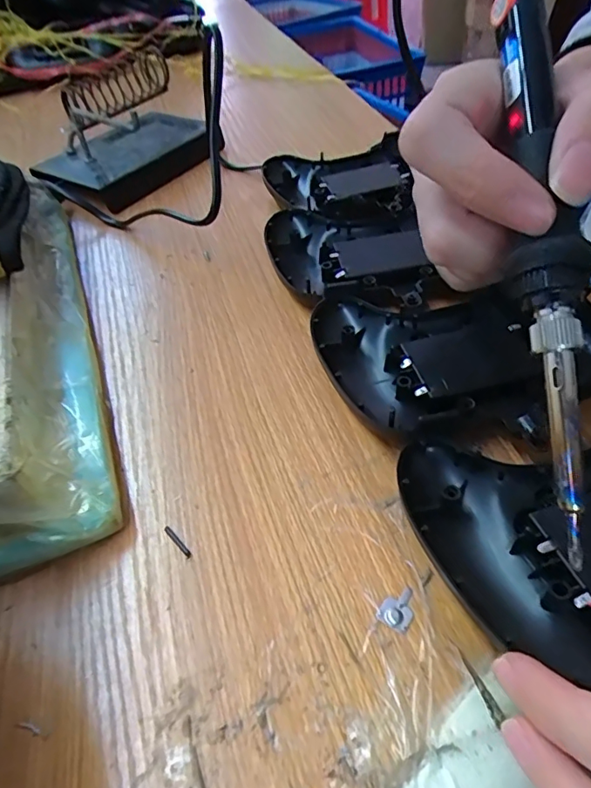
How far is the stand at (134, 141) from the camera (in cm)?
39.4
